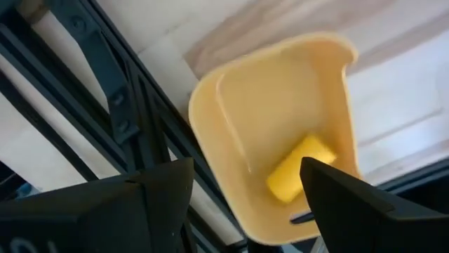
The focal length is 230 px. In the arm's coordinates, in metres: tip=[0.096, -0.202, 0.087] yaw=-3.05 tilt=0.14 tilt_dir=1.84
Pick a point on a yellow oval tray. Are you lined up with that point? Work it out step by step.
Yellow oval tray: at (231, 105)
Where the gripper would land: (235, 96)
Gap right in the picture ~ -0.004 m
Gap up in the picture ~ -0.009 m
Picture right, in the arm's axes = (cos(yaw), sin(yaw)) = (cos(-3.05), sin(-3.05)) = (-0.996, -0.091)
Picture up, in the arm's axes = (-sin(yaw), cos(yaw)) = (0.091, -0.996)
Move = gap right * picture right + gap up * picture up = -0.004 * (-0.996, -0.091) + (-0.009) * (0.091, -0.996) = (0.003, 0.009) m
Goal = tip + move = (0.096, -0.202) + (0.003, 0.009) = (0.099, -0.193) m
Length of the move = sqrt(0.003**2 + 0.009**2) = 0.009 m
Lined up (within 0.02 m)? 0.009 < 0.02, so yes
